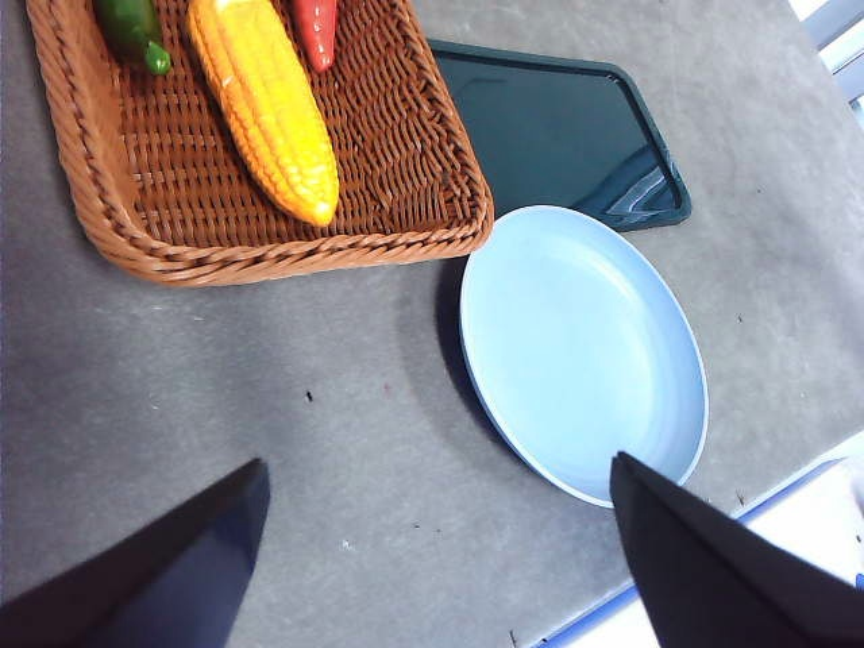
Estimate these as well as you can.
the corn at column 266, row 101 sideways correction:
8.5 cm left.
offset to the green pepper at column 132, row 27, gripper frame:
15.0 cm left, then 10.1 cm up, then 22.2 cm forward.
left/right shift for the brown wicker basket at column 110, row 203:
12.4 cm left.
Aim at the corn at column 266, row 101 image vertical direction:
Up.
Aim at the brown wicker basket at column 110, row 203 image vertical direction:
Up.
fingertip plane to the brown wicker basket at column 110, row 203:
12.5 cm.
